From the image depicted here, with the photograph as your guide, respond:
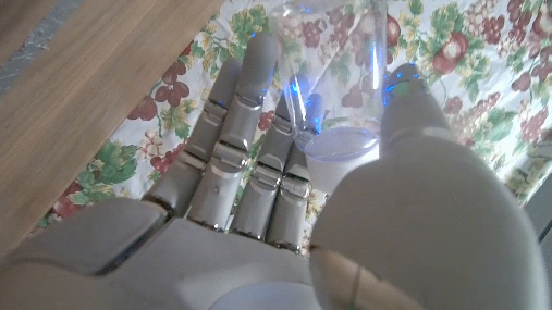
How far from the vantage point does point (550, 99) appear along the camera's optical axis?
594 mm

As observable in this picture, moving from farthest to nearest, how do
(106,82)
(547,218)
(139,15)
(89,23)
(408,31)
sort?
(547,218), (408,31), (106,82), (139,15), (89,23)

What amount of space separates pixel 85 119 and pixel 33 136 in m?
0.071

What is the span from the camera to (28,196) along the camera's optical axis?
340 mm

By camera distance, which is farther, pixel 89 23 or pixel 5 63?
pixel 89 23

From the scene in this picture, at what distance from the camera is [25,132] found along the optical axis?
25.1 centimetres

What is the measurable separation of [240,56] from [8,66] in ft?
1.102

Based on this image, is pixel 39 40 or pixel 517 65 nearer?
pixel 39 40

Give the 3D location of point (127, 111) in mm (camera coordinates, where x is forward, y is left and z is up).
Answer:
(430, 256, 68)

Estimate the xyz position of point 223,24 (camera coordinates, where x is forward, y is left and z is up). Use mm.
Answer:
(474, 97, 223)

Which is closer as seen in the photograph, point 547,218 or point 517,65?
point 517,65

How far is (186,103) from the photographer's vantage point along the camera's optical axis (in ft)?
1.526

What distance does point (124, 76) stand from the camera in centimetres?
34.5

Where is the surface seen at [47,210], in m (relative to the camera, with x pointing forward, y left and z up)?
(0.422, 0.398, -0.091)

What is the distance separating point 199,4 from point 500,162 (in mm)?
730

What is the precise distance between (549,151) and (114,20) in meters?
0.903

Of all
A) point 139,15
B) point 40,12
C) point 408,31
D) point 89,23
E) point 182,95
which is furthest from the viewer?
point 408,31

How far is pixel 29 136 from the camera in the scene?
0.261 metres

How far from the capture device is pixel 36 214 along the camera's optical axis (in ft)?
1.300

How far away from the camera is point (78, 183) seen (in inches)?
17.36

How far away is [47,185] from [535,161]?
1.008 meters

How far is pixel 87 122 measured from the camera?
341mm

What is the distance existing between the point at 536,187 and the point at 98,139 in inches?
36.96
